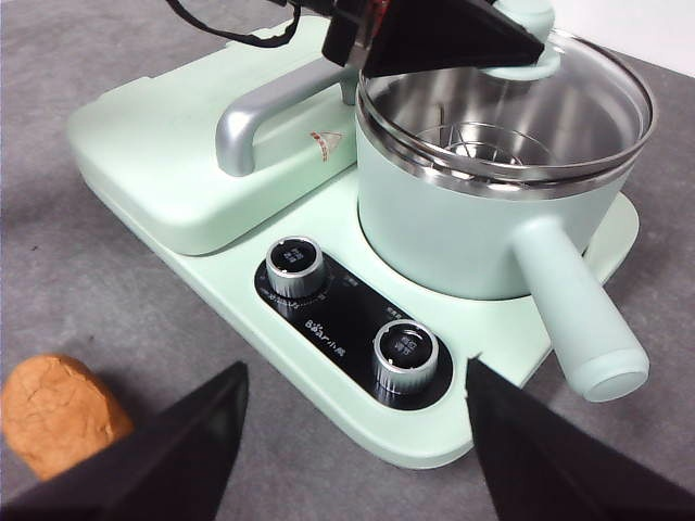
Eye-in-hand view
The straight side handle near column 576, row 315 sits 206 millimeters from the camera.
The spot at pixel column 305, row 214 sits 336 millimeters from the camera.
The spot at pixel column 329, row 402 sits 249 millimeters from the camera.
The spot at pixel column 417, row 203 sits 253 millimeters from the camera.
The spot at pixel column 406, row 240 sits 280 millimeters from the camera.
